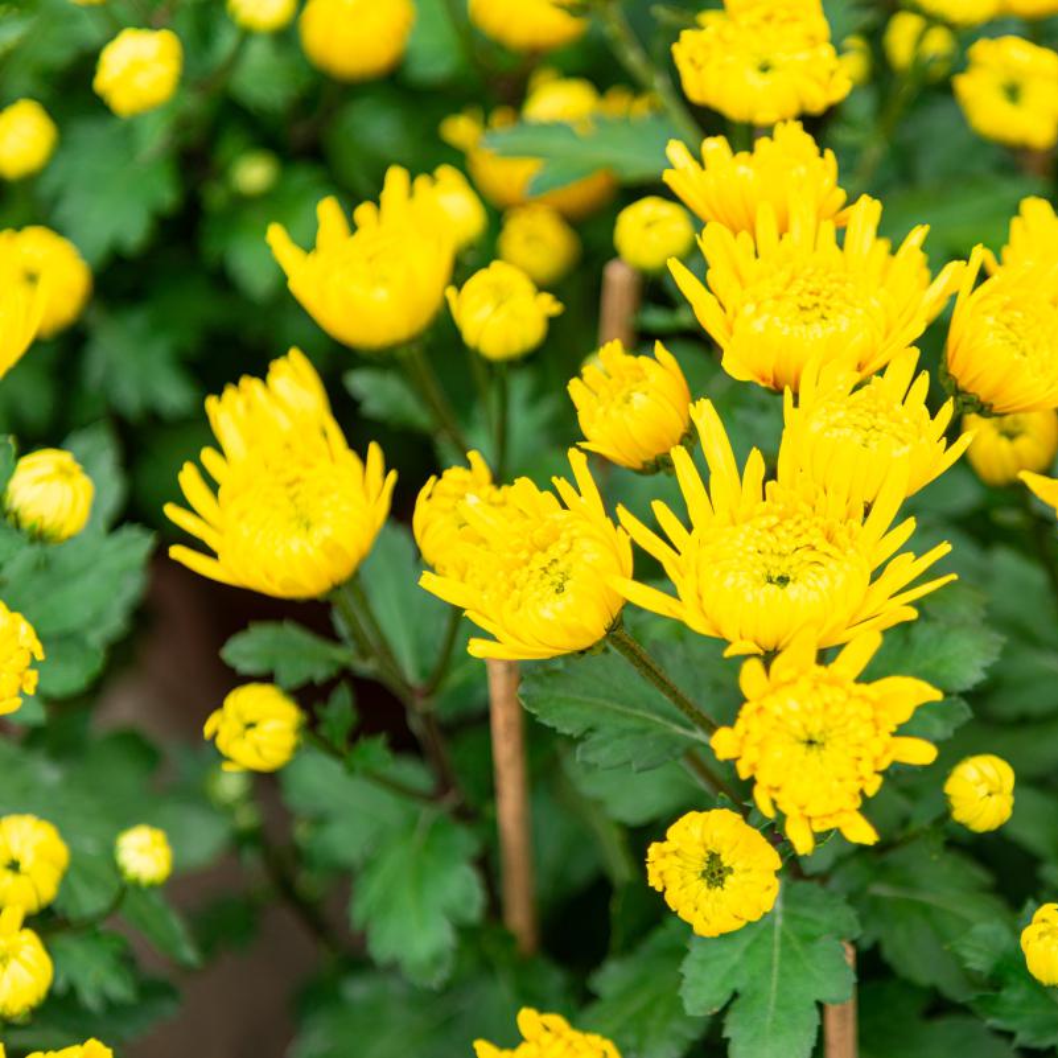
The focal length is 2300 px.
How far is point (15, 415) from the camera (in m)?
0.663
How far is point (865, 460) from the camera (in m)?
0.427
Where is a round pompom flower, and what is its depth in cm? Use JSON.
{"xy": [715, 872], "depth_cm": 43.4}
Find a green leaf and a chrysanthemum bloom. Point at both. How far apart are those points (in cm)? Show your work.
Green leaf: at (419, 898), depth ~ 53.0 cm
Chrysanthemum bloom: at (777, 554), depth ~ 42.6 cm
Difference in the image plane ~ 11.6 cm
Depth difference = 53.0 - 42.6 = 10.4 cm
Straight-line distance = sqrt(difference in the image plane**2 + depth difference**2) = sqrt(11.6**2 + 10.4**2) = 15.6 cm
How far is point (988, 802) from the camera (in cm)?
45.4
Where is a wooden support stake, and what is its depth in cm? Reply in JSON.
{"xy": [514, 806], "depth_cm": 53.2}
